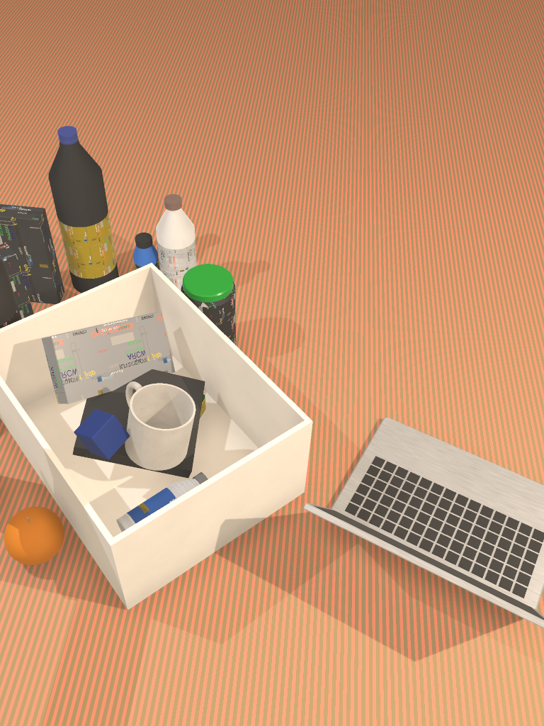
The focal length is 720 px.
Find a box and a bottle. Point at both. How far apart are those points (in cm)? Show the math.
Box: pixel (106, 356), depth ≈ 106.4 cm
Bottle: pixel (176, 241), depth ≈ 124.7 cm
Gap in the image plane ≈ 21.5 cm
Depth gap = 124.7 − 106.4 = 18.3 cm
Distance = √(gap in the image plane² + depth gap²) = √(21.5² + 18.3²) = 28.2 cm
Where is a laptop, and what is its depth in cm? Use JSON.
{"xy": [448, 515], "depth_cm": 104.0}
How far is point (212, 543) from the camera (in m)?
0.980
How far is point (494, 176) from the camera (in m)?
1.669
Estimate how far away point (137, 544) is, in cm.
85.2
